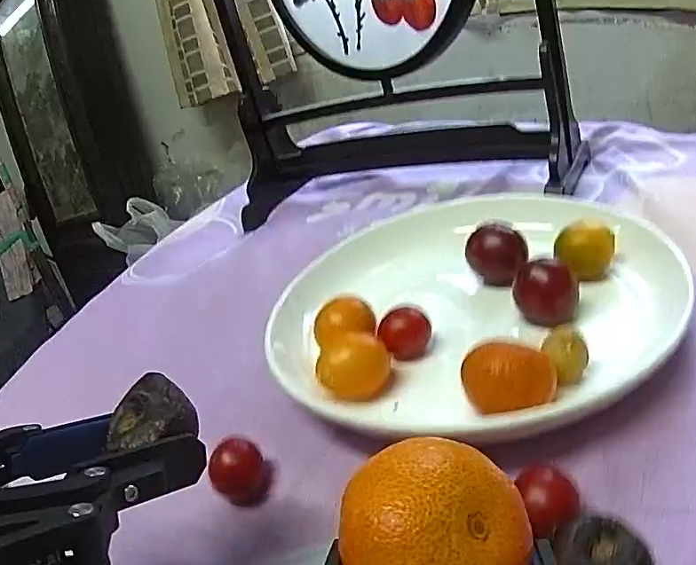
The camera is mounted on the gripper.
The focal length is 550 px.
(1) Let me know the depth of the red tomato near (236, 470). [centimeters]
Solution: Roughly 25.7 centimeters.
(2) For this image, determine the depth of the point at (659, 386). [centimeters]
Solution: Roughly 24.4 centimeters.
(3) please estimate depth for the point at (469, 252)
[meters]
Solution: Roughly 0.357 meters.
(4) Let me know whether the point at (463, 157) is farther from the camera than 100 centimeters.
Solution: No.
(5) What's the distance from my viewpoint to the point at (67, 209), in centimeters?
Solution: Roughly 172.5 centimeters.
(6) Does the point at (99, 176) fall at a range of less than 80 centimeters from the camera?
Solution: No.
